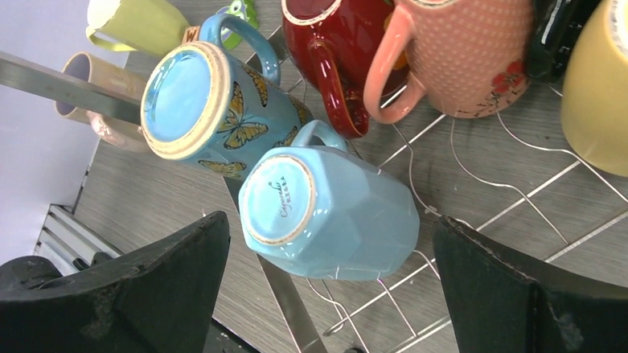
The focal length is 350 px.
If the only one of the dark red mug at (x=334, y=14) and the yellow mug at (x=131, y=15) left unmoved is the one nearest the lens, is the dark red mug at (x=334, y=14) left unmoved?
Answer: yes
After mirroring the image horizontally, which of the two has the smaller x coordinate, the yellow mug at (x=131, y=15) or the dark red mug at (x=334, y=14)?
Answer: the dark red mug
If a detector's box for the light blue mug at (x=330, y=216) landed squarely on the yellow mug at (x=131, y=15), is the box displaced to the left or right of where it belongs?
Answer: left
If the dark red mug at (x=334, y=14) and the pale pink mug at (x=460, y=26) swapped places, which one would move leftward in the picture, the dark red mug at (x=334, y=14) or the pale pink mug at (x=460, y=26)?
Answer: the pale pink mug
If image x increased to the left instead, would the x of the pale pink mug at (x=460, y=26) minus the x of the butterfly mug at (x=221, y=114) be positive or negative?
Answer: negative
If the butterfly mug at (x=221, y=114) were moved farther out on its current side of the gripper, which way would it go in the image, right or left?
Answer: left
